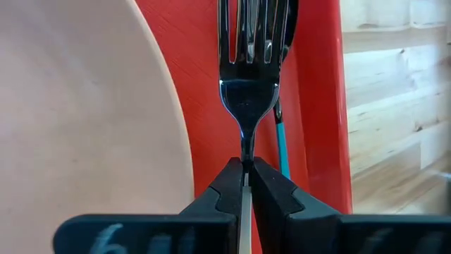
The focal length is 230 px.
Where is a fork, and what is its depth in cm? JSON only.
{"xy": [249, 75], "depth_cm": 9.4}
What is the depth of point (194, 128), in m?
0.126
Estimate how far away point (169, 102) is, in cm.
8.2
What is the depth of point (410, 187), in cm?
25.2
